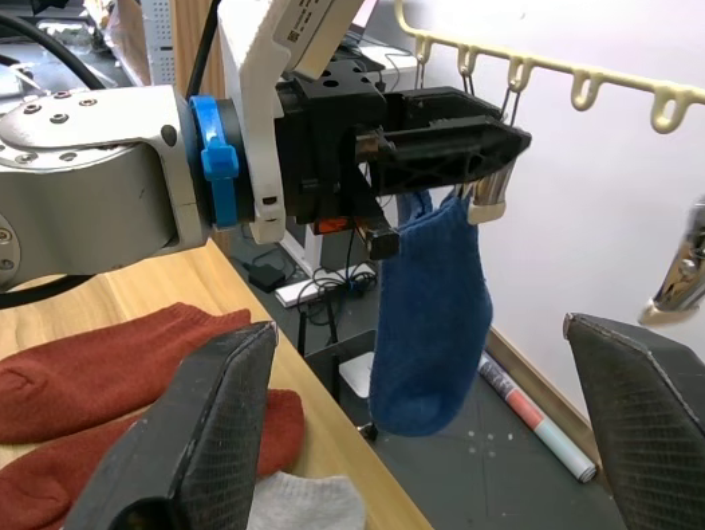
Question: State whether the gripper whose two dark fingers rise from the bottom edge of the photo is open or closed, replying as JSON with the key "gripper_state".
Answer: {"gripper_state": "open"}

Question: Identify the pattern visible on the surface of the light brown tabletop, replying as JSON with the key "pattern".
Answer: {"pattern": "wood grain"}

Question: Can you measure the surface at (152,320) to the blue sock at (432,313)?
Answer: approx. 237 millimetres

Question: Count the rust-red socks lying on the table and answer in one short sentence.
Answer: There are two rust-red socks on the table.

